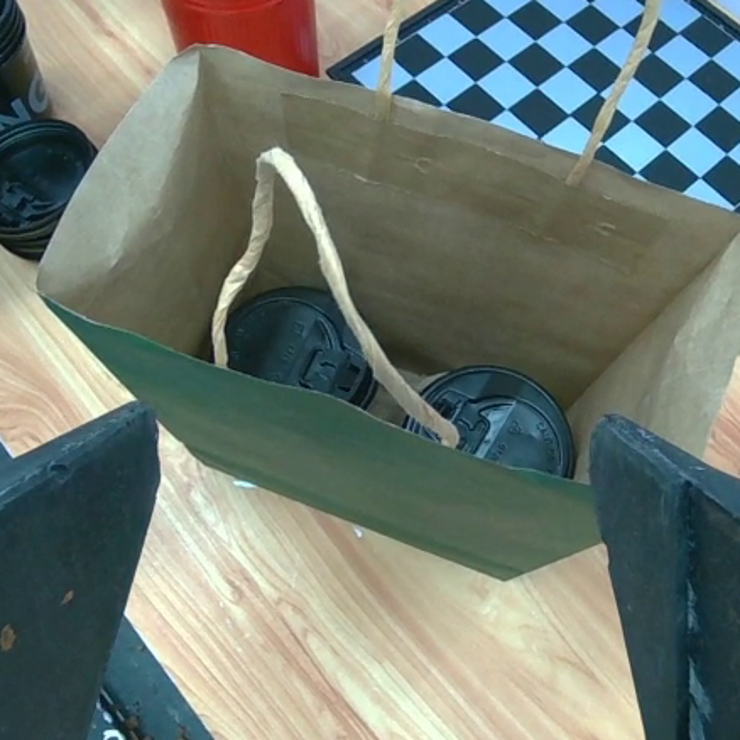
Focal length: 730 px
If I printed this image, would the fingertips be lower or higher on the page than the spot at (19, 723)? The fingertips are higher in the image.
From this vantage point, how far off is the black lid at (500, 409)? Its depth is about 0.372 m.
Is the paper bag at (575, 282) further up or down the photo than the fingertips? The paper bag at (575, 282) is further up in the photo.
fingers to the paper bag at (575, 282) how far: Around 0.197 m, I'd say.
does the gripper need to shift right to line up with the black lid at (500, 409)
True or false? true
